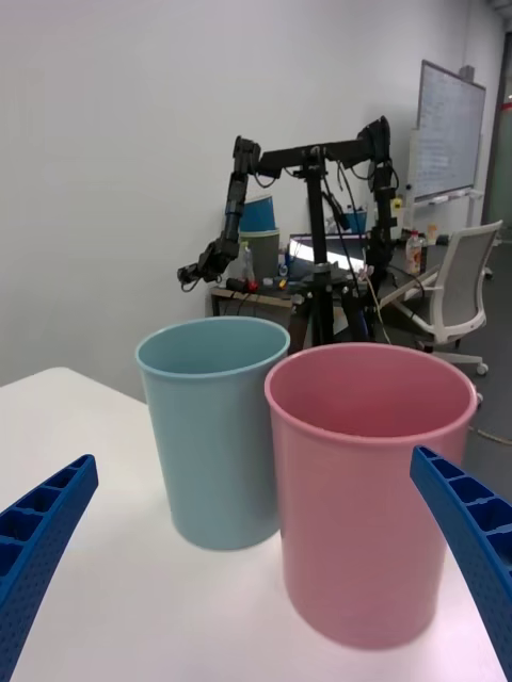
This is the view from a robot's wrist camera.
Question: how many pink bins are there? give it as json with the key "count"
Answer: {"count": 1}

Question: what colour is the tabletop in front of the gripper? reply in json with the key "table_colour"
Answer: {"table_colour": "white"}

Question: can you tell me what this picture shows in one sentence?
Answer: two open bins, one light blue and one pink, stand on a white table between blue gripper fingers, with black robot arms, a desk, an office chair and a whiteboard in the background.

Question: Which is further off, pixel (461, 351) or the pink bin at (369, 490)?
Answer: pixel (461, 351)

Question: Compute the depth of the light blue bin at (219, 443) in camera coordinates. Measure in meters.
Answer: approx. 0.40 metres

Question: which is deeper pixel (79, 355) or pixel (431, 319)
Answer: pixel (431, 319)

